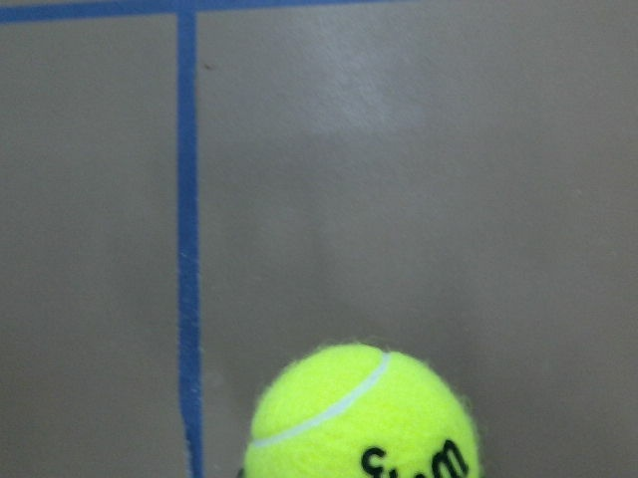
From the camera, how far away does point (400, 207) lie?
224mm

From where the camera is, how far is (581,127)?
23.3 centimetres

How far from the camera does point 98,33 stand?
0.246 metres

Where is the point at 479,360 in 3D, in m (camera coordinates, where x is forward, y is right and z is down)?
(0.208, 0.073, 0.056)

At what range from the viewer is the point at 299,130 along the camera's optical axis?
0.233 metres

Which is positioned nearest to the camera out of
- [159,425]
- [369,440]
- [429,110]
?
[369,440]

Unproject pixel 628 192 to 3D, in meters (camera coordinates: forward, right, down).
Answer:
(0.225, 0.152, -0.022)

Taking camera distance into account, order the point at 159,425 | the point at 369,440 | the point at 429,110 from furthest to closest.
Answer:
the point at 429,110 → the point at 159,425 → the point at 369,440

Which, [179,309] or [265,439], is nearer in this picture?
[265,439]

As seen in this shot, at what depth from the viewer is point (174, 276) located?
217 millimetres

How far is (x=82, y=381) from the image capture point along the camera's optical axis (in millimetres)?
206

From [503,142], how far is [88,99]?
214 mm

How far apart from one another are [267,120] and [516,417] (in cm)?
18.2

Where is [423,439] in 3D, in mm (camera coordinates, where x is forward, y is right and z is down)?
(124, 28, 55)

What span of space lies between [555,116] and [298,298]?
160mm

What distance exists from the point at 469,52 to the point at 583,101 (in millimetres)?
64

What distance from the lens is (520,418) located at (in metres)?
0.202

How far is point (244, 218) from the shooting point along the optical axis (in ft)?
0.731

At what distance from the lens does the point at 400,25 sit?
0.808 feet

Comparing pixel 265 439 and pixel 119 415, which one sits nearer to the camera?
pixel 265 439

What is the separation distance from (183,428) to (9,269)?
113mm

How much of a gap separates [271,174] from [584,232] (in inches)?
6.06

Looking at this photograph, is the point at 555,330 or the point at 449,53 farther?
the point at 449,53
